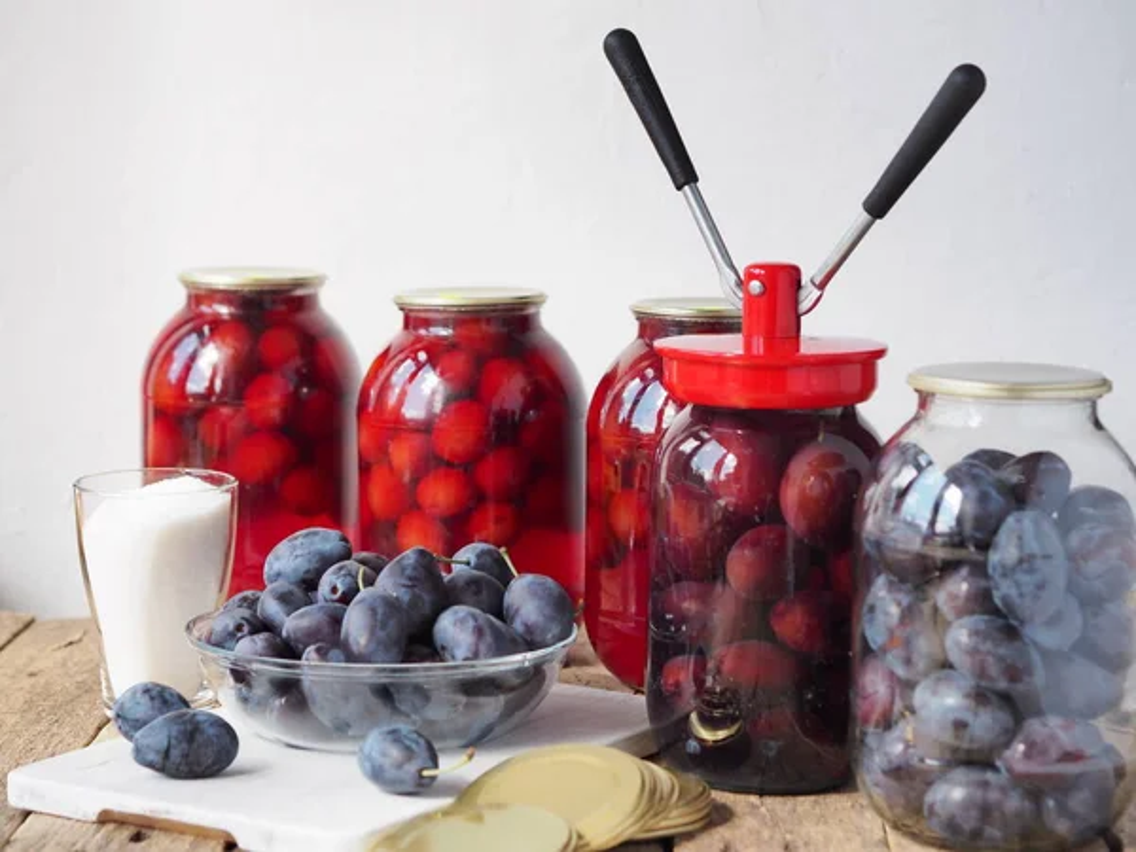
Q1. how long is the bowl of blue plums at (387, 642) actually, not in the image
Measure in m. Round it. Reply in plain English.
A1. Around 0.2 meters long.

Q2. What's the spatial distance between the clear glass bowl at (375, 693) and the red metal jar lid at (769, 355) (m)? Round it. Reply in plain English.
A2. My estimate is 0.3 meters.

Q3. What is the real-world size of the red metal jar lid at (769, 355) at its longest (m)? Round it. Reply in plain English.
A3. That's around 0.1 meters.

